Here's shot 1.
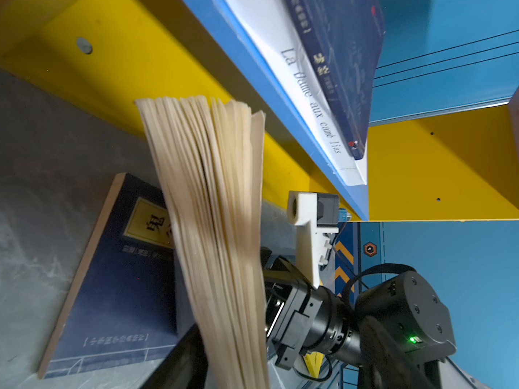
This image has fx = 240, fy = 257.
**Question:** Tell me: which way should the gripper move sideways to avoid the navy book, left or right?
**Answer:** right

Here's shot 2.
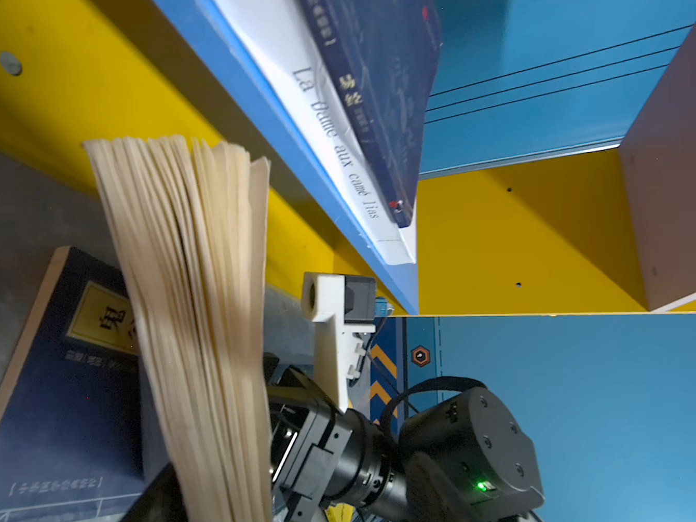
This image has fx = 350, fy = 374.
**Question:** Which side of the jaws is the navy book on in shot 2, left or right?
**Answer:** left

